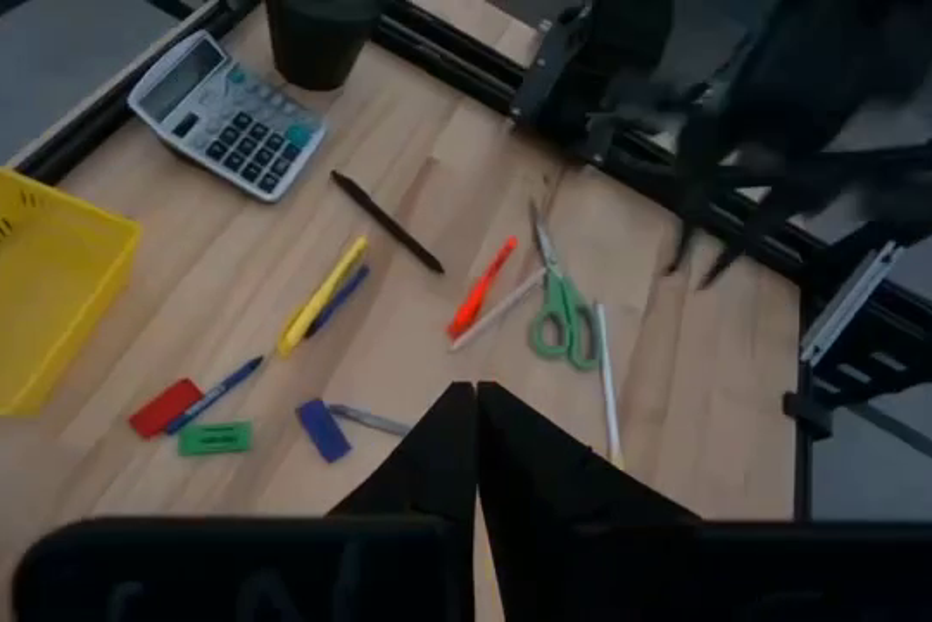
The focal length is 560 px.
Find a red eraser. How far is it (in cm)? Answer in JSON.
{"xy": [182, 394], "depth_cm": 40.7}
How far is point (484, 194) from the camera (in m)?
0.594
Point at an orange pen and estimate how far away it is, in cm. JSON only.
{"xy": [470, 308], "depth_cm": 51.5}
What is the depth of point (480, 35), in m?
0.705
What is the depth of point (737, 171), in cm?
31.9
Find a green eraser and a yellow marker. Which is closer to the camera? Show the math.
Green eraser: pixel (225, 437), depth ~ 40.2 cm
Yellow marker: pixel (306, 313), depth ~ 46.0 cm
Compare the depths: 40.2 < 46.0
Closer: green eraser
